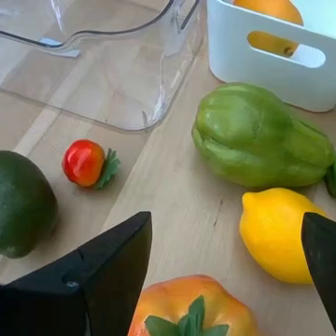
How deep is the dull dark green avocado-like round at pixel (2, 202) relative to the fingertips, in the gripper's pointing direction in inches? 2.3 inches
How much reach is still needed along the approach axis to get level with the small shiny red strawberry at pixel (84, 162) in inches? 3.9 inches
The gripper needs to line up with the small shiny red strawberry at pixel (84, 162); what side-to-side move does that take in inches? 3.6 inches left
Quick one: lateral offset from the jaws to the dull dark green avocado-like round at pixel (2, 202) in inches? 4.9 inches left
